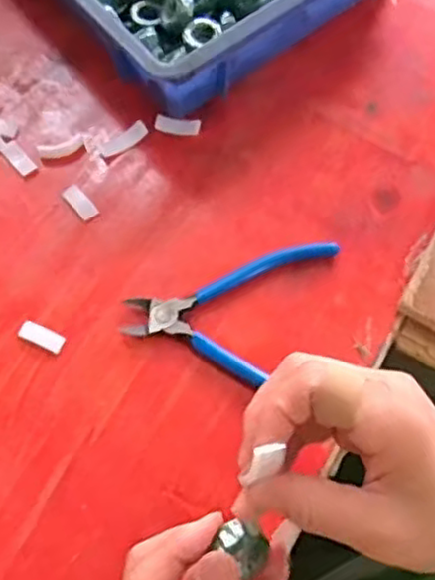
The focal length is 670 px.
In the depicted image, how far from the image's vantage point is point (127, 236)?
1.610ft

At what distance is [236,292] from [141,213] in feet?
0.309

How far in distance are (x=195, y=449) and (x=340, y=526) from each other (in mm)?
154

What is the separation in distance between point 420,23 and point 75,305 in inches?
14.94

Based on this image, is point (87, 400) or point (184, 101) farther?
point (184, 101)

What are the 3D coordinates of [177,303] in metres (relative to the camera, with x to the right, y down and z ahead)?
(-0.026, 0.007, 0.461)

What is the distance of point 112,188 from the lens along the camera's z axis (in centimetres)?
50.4

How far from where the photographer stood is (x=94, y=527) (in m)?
0.426

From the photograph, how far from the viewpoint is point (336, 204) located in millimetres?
496

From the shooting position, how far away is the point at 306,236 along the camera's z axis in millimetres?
486

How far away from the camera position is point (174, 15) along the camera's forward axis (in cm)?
50.3

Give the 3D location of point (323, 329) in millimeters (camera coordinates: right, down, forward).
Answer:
(72, 25, 462)

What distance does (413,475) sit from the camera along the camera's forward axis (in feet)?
0.951

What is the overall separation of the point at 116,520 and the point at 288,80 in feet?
1.118

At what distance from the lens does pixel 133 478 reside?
17.06 inches

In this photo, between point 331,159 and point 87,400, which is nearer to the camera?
point 87,400

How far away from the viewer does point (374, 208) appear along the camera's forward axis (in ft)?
1.621

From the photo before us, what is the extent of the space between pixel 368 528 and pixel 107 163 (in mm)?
325

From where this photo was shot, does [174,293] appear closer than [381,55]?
Yes

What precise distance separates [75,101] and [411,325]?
12.16 inches

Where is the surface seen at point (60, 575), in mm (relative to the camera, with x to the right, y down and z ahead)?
(-86, 155, 418)
